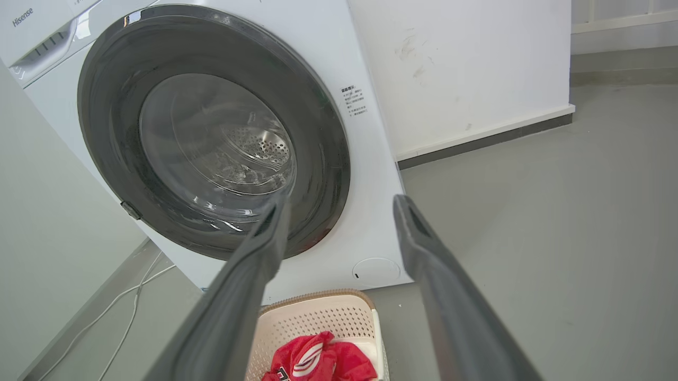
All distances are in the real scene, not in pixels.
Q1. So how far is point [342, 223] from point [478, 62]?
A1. 30.0 inches

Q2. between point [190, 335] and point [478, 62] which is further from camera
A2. Point [478, 62]

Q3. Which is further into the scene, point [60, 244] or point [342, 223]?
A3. Point [60, 244]

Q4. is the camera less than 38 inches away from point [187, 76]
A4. Yep

